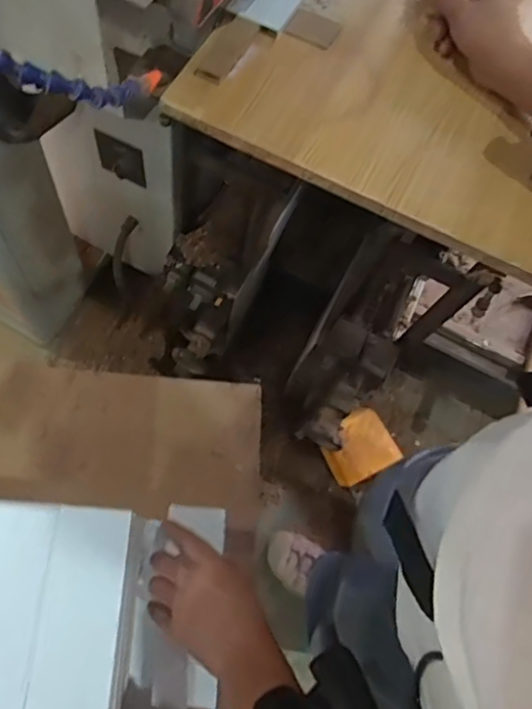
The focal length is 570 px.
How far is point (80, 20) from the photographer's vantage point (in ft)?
1.27

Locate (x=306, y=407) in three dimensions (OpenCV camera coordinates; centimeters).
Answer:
(8.0, 10.0, 126.4)

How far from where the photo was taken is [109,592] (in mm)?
498

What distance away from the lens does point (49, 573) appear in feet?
1.61

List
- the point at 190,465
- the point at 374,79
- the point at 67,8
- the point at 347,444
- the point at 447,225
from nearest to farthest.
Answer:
the point at 67,8 < the point at 447,225 < the point at 374,79 < the point at 190,465 < the point at 347,444

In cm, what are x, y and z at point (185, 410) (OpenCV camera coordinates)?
(-10.9, 6.8, 77.7)

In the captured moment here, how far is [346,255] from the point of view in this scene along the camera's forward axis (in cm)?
126.2

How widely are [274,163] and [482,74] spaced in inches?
8.54

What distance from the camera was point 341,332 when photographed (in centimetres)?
86.9

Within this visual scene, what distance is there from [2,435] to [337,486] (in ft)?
2.60

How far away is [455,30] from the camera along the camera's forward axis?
50.4cm

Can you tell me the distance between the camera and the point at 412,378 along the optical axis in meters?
1.46

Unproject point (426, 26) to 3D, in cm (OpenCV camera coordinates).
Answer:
(16.0, -32.2, 52.5)

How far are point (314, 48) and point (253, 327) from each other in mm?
925

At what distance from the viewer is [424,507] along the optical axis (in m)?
0.51

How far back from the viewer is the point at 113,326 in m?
1.35

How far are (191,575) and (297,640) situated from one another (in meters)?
0.76

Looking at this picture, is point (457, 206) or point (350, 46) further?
point (350, 46)

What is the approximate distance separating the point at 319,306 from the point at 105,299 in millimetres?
517

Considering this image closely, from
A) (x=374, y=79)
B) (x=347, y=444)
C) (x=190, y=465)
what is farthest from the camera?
(x=347, y=444)

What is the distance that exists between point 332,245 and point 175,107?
0.81m

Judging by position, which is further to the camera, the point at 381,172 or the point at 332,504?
the point at 332,504

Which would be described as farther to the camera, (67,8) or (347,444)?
(347,444)
